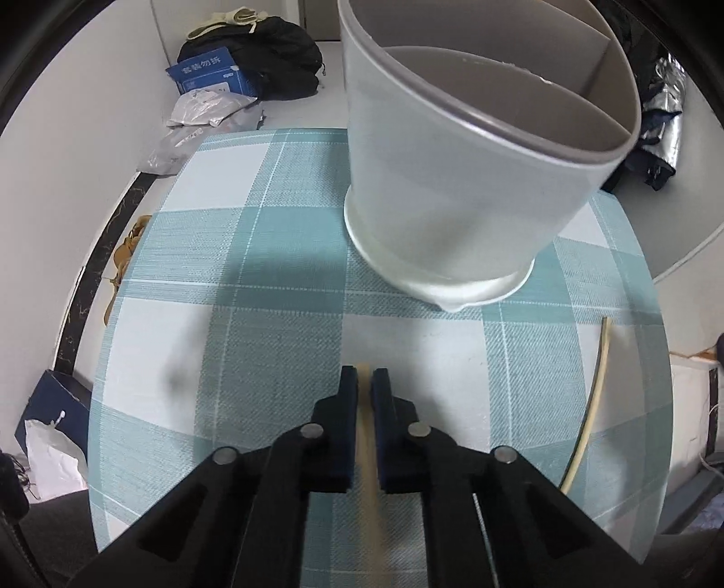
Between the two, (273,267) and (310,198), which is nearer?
(273,267)

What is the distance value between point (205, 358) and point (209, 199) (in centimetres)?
11.4

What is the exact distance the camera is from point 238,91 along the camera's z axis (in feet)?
2.47

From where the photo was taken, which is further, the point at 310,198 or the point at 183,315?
the point at 310,198

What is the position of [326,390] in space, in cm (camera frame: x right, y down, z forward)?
(-1.6, 3.8, 12.4)

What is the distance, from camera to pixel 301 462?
0.216ft

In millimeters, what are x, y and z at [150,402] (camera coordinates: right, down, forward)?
(-114, 51, 113)

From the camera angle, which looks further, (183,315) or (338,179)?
(338,179)

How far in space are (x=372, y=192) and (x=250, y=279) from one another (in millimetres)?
84

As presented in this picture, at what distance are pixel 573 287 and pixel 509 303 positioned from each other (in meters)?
0.06

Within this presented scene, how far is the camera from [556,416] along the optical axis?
0.389ft

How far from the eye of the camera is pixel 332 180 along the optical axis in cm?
17.5

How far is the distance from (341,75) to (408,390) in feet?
5.13

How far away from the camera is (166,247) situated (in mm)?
149

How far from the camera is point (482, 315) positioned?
14.0 centimetres

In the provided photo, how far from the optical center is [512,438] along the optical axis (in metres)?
0.12

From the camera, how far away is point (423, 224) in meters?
0.09
